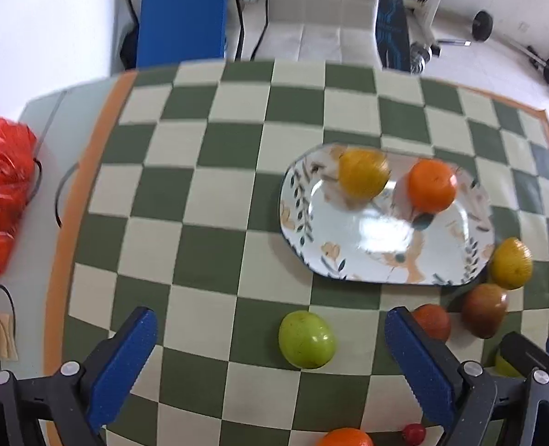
The depth of the yellow pear at (511,263) is 24 cm.
The depth of the brown apple at (485,310) is 23 cm.
The depth of the floral oval plate at (363,232) is 31 cm.
The depth of the green apple at (306,345) is 24 cm.
The depth of the orange at (432,185) is 27 cm.
The depth of the dark red fruit at (433,320) is 24 cm.
Measured from the camera, the farther of the surface at (291,425) and the surface at (63,45) is the surface at (63,45).
Comparing the yellow fruit at (363,173) and the surface at (102,110), the smaller distance from the camera belongs to the yellow fruit at (363,173).
